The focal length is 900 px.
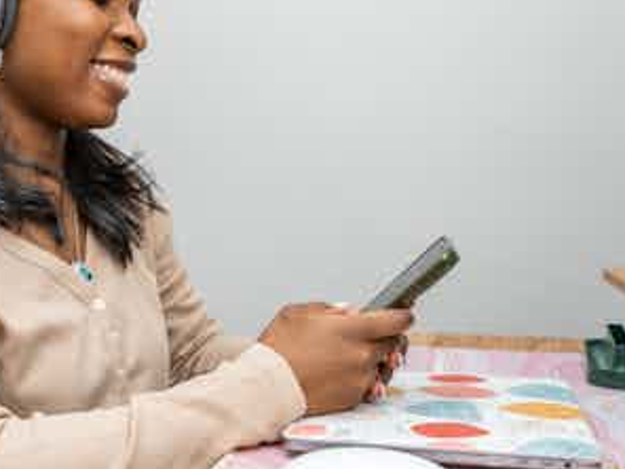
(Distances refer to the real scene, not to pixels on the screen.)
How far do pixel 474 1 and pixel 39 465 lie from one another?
3.71ft

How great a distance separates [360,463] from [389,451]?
0.13ft

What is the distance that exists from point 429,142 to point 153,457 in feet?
3.23

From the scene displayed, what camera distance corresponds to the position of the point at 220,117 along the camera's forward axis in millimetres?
1595

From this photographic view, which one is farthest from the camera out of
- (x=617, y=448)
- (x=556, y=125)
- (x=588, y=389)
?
(x=556, y=125)

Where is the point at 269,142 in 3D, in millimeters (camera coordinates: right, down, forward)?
(-77, -159, 1577)

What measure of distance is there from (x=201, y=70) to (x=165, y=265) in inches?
23.3

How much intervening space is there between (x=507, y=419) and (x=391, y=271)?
0.80 m

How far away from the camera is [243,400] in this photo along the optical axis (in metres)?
0.71

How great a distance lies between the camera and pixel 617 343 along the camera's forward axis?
3.37 ft

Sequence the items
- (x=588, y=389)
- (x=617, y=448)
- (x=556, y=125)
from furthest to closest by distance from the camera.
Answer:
1. (x=556, y=125)
2. (x=588, y=389)
3. (x=617, y=448)

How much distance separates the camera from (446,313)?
156 centimetres

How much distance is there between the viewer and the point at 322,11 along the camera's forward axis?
1.54 meters

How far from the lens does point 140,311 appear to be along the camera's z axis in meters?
0.91

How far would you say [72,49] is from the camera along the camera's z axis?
0.82 m

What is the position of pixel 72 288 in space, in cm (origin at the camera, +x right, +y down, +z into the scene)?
(-22, 5, 82)

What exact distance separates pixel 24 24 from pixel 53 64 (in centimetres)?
5

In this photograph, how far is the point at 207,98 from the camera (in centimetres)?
160

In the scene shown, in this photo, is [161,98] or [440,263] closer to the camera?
[440,263]

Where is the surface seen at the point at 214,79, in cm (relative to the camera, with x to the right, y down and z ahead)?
(-17, -27, 159)

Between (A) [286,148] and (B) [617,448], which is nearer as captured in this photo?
(B) [617,448]

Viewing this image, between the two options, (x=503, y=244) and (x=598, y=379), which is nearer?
(x=598, y=379)

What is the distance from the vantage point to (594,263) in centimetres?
151
